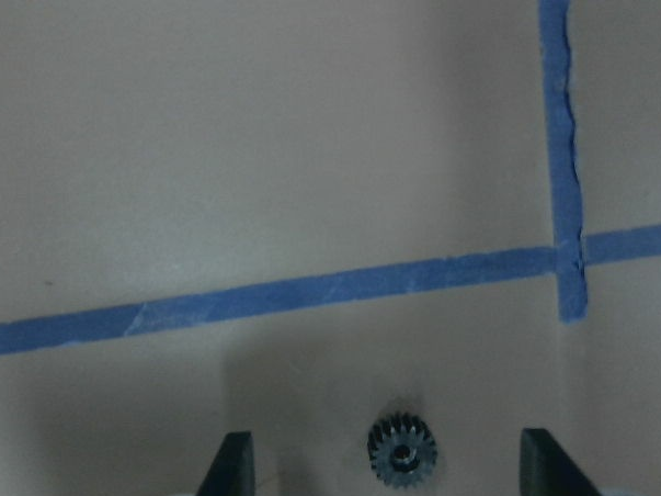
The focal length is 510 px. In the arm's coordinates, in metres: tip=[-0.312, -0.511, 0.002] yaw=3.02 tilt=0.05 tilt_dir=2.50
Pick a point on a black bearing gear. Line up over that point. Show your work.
Black bearing gear: pixel (401, 444)
Where the gripper would land: (383, 442)
Offset right in the picture ≈ 0.006 m
Offset up in the picture ≈ -0.001 m
Picture right, in the arm's axes = (cos(yaw), sin(yaw)) = (cos(3.02), sin(3.02)) = (-0.993, 0.121)
Picture up, in the arm's axes = (-sin(yaw), cos(yaw)) = (-0.121, -0.993)
Move = offset right × picture right + offset up × picture up = 0.006 × (-0.993, 0.121) + (-0.001) × (-0.121, -0.993) = (-0.006, 0.002) m
Goal = tip + move = (-0.312, -0.511) + (-0.006, 0.002) = (-0.318, -0.509) m
Distance to move = √((-0.006)² + 0.002²) = 0.006 m
Lined up before moving (within 0.02 m)? 0.006 < 0.02, so yes
